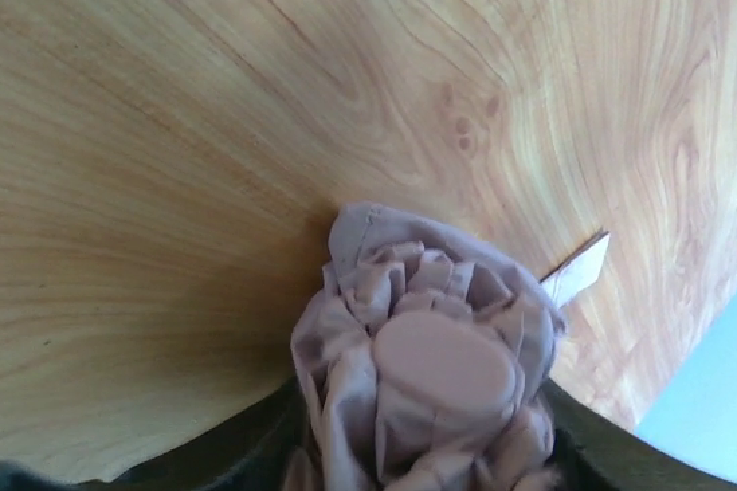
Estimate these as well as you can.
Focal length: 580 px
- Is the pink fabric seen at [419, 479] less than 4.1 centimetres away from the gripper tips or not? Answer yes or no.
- no
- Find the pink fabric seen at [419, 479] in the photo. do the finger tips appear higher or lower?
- higher
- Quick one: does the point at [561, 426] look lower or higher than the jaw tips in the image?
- lower
